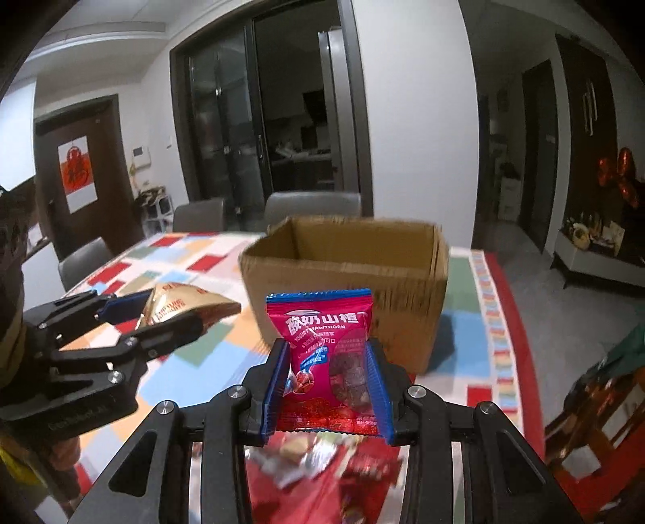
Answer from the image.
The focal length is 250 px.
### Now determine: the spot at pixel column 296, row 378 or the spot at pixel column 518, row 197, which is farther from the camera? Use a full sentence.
From the camera's viewpoint, the farther of the spot at pixel column 296, row 378 and the spot at pixel column 518, row 197 is the spot at pixel column 518, row 197.

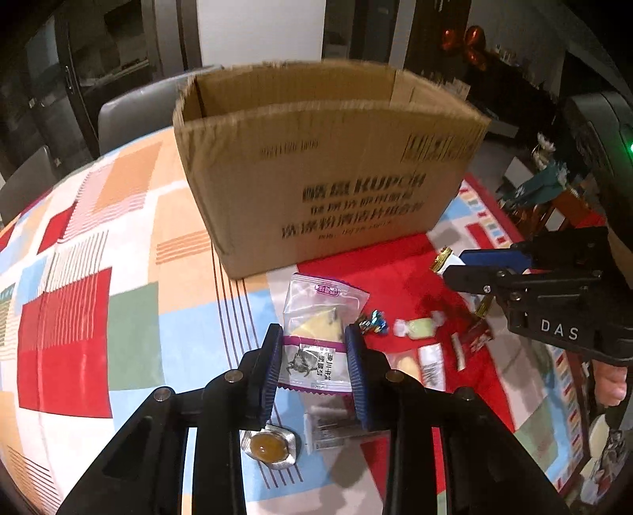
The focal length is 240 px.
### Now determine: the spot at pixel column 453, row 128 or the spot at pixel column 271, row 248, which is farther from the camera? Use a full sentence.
From the camera's viewpoint, the farther of the spot at pixel column 453, row 128 and the spot at pixel column 271, row 248 is the spot at pixel column 271, row 248.

